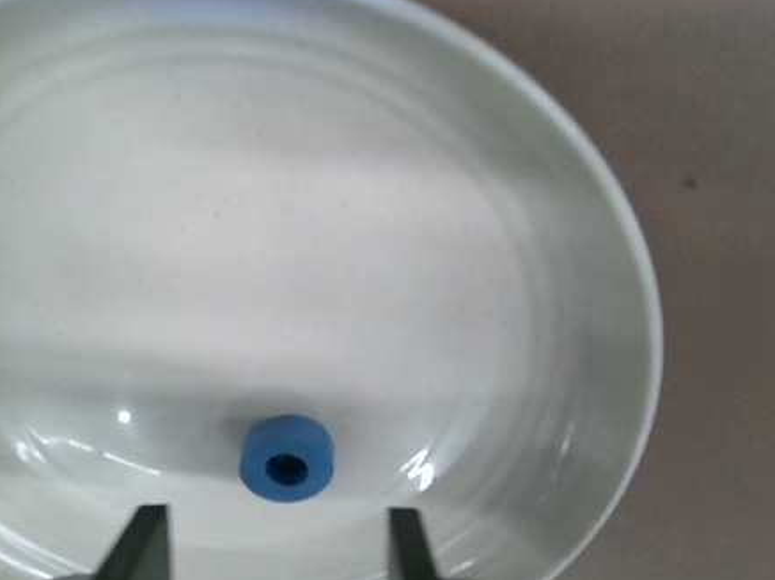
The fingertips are 0.032 m off the table.
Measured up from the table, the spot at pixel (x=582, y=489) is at 0.022 m.
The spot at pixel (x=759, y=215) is 0.000 m above the table.
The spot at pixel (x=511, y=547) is 0.018 m above the table.
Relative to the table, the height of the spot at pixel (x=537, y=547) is 0.021 m.
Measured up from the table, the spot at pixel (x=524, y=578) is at 0.024 m.
